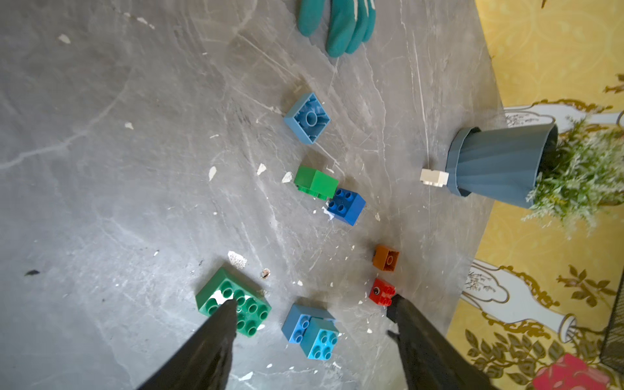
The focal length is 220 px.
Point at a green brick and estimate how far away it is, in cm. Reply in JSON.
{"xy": [315, 183], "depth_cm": 20.9}
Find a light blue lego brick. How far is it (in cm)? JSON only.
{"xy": [306, 118], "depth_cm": 20.4}
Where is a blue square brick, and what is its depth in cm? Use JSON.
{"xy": [319, 340], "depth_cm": 23.8}
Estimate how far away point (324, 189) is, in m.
0.218
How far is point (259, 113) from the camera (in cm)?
19.7
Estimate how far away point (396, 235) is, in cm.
36.6
